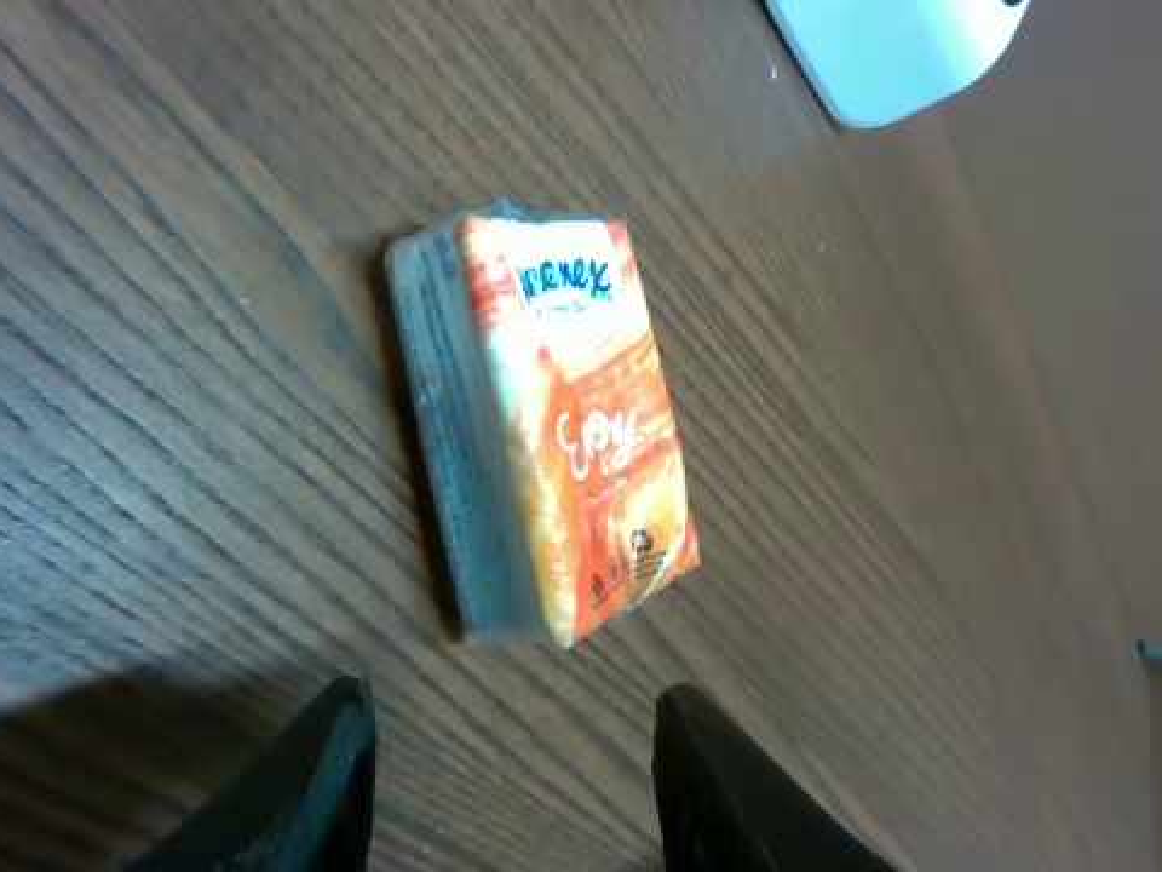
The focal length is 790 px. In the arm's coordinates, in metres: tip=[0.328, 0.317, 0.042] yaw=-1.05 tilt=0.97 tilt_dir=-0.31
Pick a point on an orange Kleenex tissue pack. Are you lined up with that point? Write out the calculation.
Orange Kleenex tissue pack: pixel (516, 289)
Spot straight below the gripper: (305, 678)
Gap right in the picture ~ 0.017 m
Gap up in the picture ~ 0.063 m
Picture right, in the arm's axes = (cos(yaw), sin(yaw)) = (cos(-1.05), sin(-1.05)) = (0.498, -0.867)
Picture up, in the arm's axes = (-sin(yaw), cos(yaw)) = (0.867, 0.498)
Move = gap right * picture right + gap up * picture up = 0.017 * (0.498, -0.867) + 0.063 * (0.867, 0.498) = (0.063, 0.017) m
Target = tip + move = (0.328, 0.317) + (0.063, 0.017) = (0.391, 0.334) m
Distance to move = sqrt(0.063**2 + 0.017**2) = 0.065 m
Lined up (within 0.02 m)? 0.065 >= 0.02, so no
